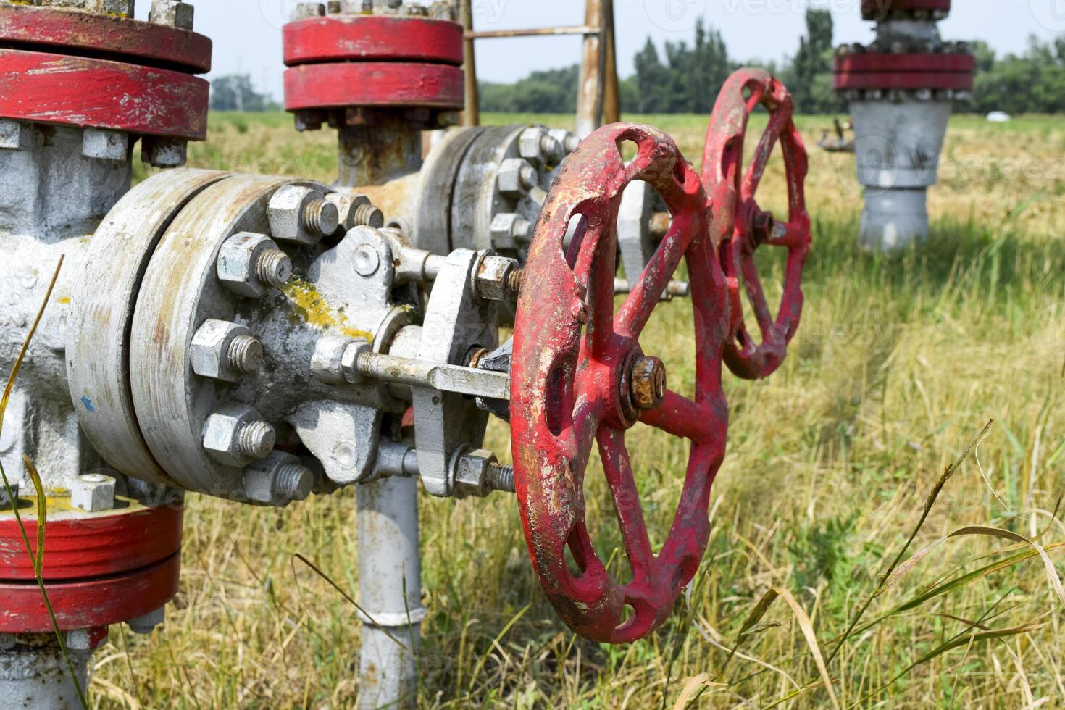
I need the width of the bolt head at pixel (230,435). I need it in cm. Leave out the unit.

4.6

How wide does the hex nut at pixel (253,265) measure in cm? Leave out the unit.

4.7

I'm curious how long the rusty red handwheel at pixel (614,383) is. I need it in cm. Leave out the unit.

36.7

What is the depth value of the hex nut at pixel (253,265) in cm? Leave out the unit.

116.0

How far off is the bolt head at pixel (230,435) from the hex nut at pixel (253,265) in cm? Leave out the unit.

12.5

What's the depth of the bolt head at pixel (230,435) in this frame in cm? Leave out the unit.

116.5

